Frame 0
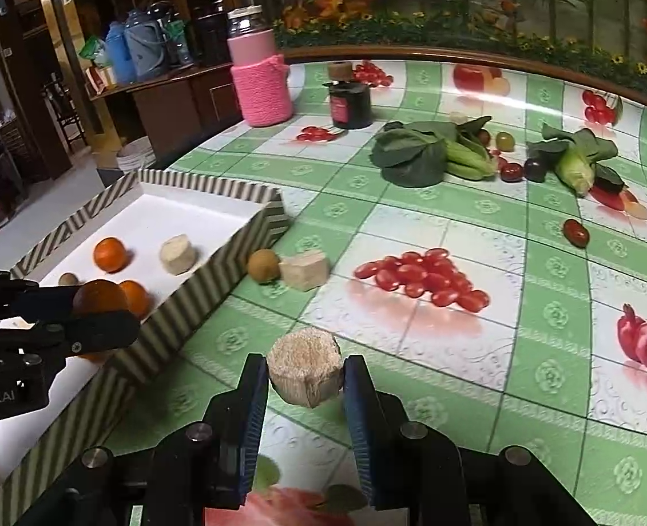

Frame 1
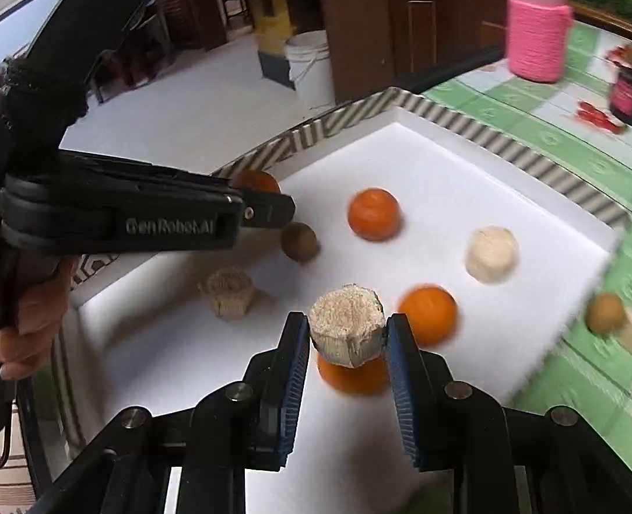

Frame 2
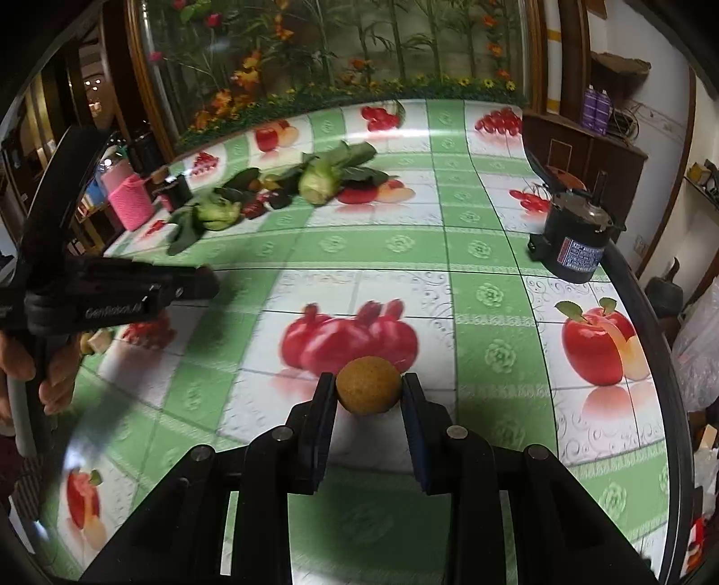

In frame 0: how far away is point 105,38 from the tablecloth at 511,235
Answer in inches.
82.0

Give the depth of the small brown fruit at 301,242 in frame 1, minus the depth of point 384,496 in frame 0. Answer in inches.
5.9

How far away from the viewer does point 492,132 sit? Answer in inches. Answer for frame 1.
8.8

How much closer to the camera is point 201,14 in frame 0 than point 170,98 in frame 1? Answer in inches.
46.3

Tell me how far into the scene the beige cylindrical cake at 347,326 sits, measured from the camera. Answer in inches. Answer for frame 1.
4.4

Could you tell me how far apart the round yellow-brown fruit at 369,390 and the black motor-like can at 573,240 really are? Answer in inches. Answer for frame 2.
7.0

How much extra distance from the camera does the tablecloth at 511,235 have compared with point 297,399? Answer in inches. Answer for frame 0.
5.6

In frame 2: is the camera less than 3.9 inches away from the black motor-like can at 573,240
No

